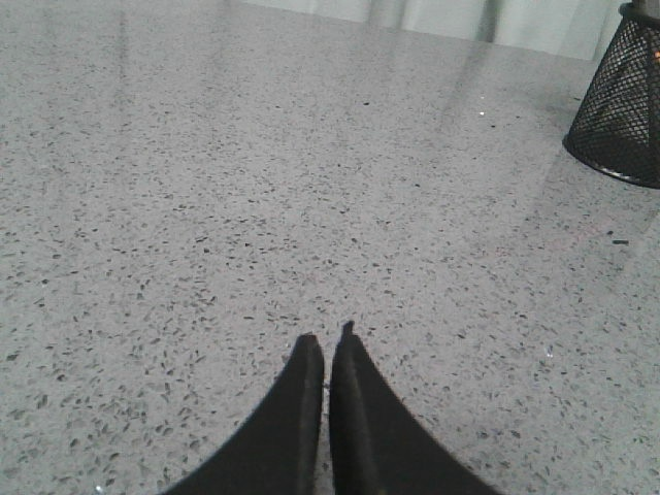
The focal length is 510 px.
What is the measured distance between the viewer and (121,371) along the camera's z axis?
0.16 m

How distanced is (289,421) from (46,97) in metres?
0.28

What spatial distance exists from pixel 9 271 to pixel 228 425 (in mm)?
99

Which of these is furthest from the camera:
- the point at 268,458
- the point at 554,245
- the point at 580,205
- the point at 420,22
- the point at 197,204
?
the point at 420,22

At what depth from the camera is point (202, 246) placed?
0.21 metres

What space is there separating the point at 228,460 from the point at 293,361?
0.105 ft

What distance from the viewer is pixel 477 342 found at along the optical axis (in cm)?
19.3

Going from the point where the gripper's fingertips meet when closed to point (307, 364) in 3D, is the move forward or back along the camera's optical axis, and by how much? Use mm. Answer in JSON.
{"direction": "back", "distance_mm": 20}

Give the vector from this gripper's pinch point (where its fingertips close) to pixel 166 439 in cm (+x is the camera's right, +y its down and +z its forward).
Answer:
(-4.5, 2.6, 2.5)

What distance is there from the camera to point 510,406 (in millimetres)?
172

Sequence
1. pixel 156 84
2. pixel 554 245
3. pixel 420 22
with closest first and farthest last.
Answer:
pixel 554 245 → pixel 156 84 → pixel 420 22

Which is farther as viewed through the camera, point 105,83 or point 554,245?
point 105,83

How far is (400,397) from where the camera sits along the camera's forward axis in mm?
167

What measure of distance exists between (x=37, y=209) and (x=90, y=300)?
0.06m

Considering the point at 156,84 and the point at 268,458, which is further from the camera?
the point at 156,84

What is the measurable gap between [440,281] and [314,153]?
11.7 cm

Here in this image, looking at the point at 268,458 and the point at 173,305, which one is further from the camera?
the point at 173,305

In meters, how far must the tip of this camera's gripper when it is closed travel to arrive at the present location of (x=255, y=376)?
0.06

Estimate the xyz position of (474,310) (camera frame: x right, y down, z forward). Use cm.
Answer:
(5.9, 3.4, 20.8)

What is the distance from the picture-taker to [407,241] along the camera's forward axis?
24.0cm

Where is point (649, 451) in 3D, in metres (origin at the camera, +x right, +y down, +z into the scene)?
(0.104, 0.073, 0.167)

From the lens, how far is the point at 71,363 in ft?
0.51

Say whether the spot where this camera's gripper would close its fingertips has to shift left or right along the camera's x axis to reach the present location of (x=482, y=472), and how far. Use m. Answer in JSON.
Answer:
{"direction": "right", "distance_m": 0.045}

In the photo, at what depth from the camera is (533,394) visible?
0.583 feet

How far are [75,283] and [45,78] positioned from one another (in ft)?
0.62

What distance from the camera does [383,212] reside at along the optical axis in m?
0.26

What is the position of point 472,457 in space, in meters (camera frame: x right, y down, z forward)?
(0.043, 0.069, 0.154)
